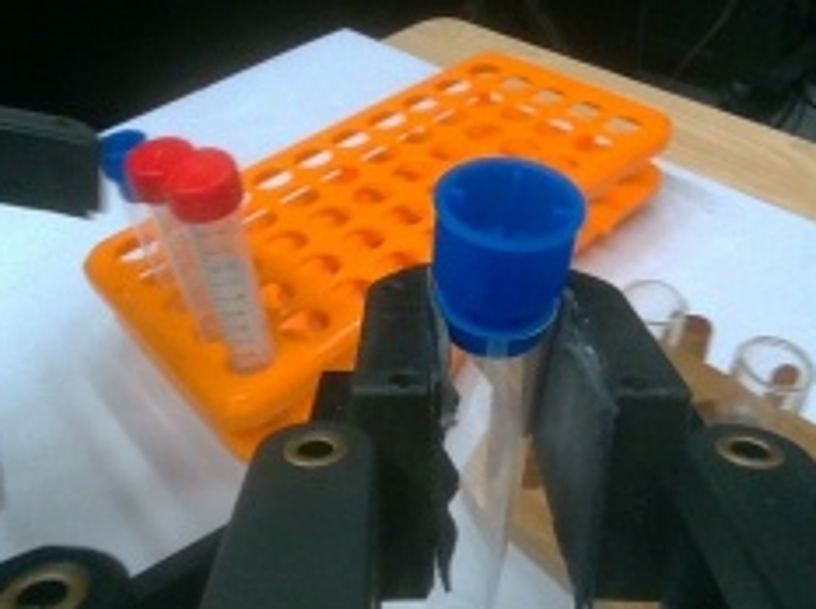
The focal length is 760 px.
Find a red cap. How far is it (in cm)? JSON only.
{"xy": [204, 183], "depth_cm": 20.1}
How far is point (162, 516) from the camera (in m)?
0.27
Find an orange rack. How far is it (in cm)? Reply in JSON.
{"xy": [337, 204], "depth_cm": 32.1}
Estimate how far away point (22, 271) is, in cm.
39.2
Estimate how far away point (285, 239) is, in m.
0.31
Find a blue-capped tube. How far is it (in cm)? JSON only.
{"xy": [509, 204], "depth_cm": 7.2}
